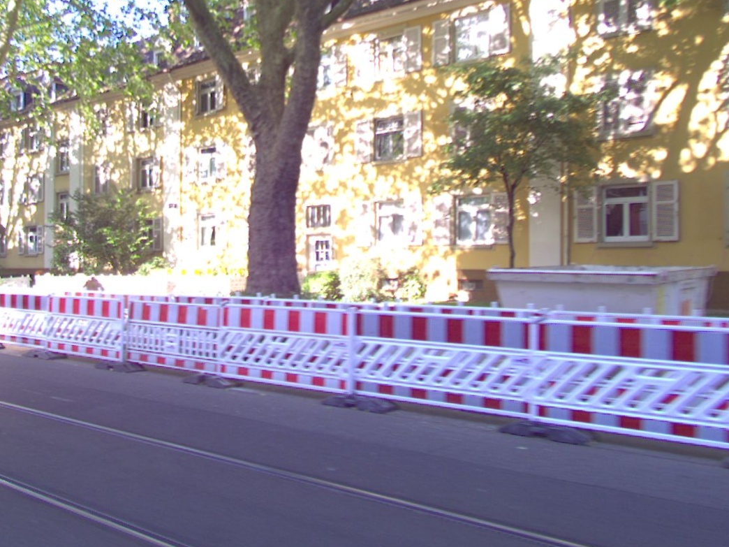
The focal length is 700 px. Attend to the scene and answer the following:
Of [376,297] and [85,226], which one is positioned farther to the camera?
[85,226]

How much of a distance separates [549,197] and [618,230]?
3790 millimetres

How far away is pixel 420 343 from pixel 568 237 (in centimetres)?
1511

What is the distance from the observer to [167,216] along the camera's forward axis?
30.9m

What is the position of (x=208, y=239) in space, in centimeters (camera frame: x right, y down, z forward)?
(-682, -144, 2982)

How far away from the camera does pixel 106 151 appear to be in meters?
34.1

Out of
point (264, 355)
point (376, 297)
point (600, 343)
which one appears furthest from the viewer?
point (376, 297)

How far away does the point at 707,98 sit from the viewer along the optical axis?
1988 cm

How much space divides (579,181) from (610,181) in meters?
3.49

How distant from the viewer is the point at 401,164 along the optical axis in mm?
24553

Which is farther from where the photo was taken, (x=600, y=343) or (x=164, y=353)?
(x=164, y=353)

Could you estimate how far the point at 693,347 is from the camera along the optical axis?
6.33m

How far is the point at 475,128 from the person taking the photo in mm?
18978

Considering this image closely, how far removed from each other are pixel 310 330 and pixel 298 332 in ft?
0.64

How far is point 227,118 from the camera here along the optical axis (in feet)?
94.8

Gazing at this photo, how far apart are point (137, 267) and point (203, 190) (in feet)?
14.9

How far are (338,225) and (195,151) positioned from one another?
8.32m

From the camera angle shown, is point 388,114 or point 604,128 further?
point 388,114

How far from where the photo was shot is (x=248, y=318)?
29.1 feet

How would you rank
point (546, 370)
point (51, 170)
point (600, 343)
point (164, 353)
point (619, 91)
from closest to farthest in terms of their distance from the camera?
point (600, 343), point (546, 370), point (164, 353), point (619, 91), point (51, 170)

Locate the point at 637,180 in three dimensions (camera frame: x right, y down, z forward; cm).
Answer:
(742, -251, 2078)

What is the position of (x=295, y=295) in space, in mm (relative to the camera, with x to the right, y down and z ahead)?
(-1301, 404, 12872)

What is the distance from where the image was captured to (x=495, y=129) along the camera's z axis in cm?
2090
